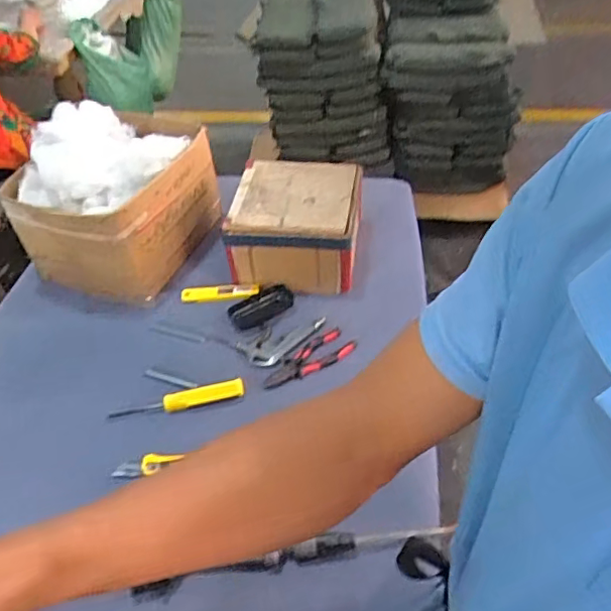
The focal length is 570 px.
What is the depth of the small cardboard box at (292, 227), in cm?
101.5
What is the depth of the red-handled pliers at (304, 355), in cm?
86.1
